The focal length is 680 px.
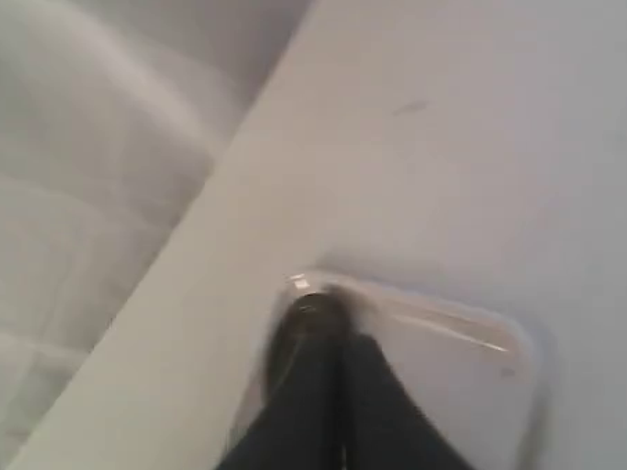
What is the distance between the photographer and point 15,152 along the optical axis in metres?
0.794

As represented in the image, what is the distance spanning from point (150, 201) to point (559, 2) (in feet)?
1.921

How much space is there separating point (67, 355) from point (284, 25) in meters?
0.529

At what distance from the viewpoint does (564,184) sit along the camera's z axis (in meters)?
0.326

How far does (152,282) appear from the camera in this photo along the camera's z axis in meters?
0.745

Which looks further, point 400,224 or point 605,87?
point 400,224

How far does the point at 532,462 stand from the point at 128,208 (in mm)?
660

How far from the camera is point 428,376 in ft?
1.141

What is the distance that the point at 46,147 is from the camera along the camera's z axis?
2.610 feet

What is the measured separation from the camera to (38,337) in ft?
2.996

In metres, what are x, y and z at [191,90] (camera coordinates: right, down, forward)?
(-0.140, -0.166, 0.783)

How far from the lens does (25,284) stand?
87.3 cm

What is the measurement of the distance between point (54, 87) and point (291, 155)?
0.331 metres

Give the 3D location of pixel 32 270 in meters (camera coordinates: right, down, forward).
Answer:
(-0.354, 0.044, 0.867)

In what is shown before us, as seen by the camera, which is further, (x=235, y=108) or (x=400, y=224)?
(x=235, y=108)

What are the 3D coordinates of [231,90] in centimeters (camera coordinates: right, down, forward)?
(-9.4, -16.7, 78.6)

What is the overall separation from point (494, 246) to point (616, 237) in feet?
0.220

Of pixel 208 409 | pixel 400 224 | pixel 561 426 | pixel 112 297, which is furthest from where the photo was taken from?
pixel 112 297

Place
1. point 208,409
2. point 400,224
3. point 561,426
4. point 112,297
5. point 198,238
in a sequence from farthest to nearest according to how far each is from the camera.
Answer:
point 112,297 > point 198,238 > point 208,409 > point 400,224 > point 561,426

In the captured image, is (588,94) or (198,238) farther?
(198,238)

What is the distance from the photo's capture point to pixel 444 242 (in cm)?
38.0

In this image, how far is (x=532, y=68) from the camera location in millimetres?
376

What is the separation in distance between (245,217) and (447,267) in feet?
0.933
